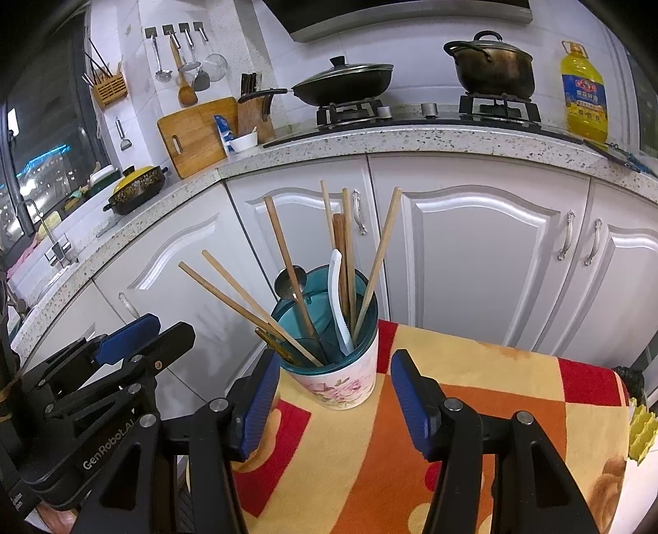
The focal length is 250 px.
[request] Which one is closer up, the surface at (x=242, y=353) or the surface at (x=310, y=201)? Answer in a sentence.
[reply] Of the surface at (x=242, y=353) and the surface at (x=310, y=201), the camera is closer to the surface at (x=310, y=201).
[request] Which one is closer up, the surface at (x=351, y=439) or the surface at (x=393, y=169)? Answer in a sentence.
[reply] Of the surface at (x=351, y=439) and the surface at (x=393, y=169), the camera is closer to the surface at (x=351, y=439).
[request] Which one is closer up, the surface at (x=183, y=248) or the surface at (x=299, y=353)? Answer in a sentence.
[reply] Of the surface at (x=183, y=248) and the surface at (x=299, y=353), the camera is closer to the surface at (x=299, y=353).
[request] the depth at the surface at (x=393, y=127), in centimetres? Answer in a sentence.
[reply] The distance between the camera and the surface at (x=393, y=127) comes out to 39.5 cm.
